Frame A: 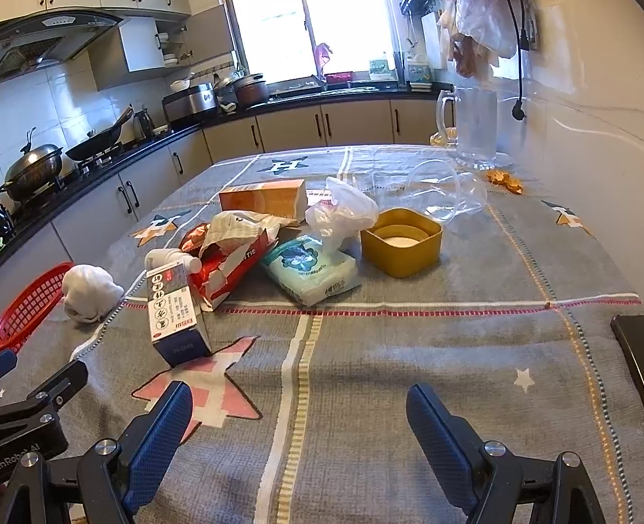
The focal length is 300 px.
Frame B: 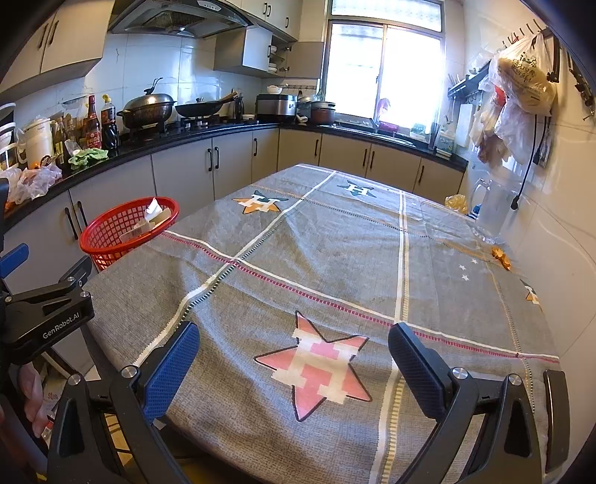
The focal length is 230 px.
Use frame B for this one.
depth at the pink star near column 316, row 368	174 millimeters
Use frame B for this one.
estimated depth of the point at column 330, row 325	215 millimeters
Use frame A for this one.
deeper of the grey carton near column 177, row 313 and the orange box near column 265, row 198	the orange box
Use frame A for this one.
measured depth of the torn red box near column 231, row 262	235 millimeters
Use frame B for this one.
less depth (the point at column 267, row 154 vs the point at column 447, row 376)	the point at column 447, row 376
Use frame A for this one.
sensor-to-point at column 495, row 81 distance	740 millimeters
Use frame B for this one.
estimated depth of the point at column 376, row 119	1632 millimeters
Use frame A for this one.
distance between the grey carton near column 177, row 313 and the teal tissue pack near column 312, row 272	107 millimeters
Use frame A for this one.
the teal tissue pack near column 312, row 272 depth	237 millimeters
